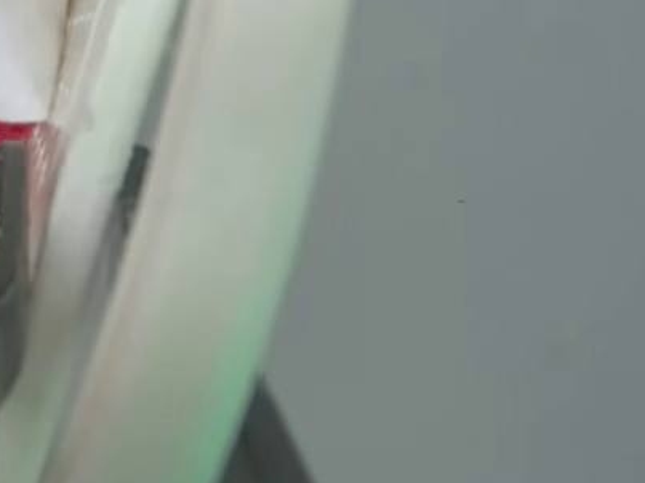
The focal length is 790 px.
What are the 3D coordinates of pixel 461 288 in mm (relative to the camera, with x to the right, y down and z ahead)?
(60, 20, 409)

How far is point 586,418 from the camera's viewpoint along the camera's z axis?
0.445 metres

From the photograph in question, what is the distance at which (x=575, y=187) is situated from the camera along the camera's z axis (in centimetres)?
47.1

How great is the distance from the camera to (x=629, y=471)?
0.439 m

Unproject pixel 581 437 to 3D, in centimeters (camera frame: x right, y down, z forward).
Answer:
(11.0, 8.6, 42.4)

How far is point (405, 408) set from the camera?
1.155ft

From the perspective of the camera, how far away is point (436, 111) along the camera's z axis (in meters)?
0.442

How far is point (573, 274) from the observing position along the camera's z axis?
473 mm

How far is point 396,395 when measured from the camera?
1.148ft

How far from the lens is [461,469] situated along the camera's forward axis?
0.364m

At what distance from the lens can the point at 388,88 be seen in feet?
1.415
